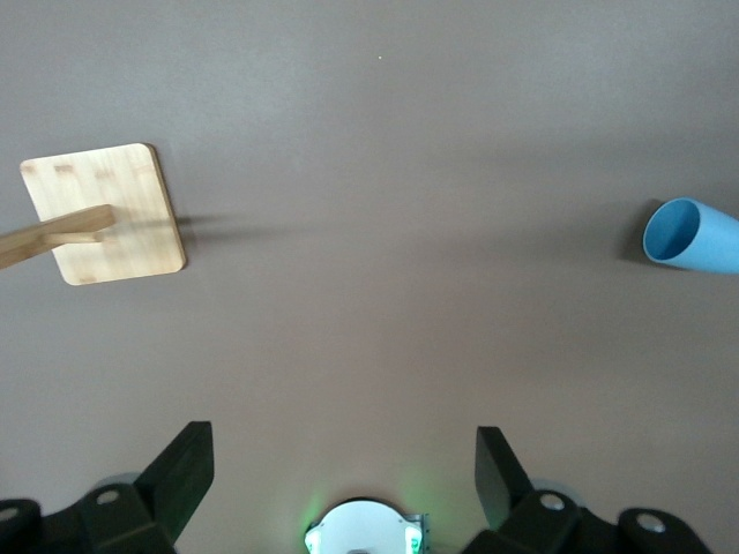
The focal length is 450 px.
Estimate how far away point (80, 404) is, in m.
0.653
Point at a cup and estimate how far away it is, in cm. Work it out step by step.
Location: (692, 237)
Endpoints: (688, 269), (697, 201)
Apparent span = sqrt((697 - 688)**2 + (269 - 201)**2) = 69 px
Physical span ~ 8.1 cm
Distance from the camera = focal length * physical span / apparent span = 450 * 8.1 / 69 = 52.8 cm
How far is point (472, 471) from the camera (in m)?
0.694
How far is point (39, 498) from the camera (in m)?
0.713
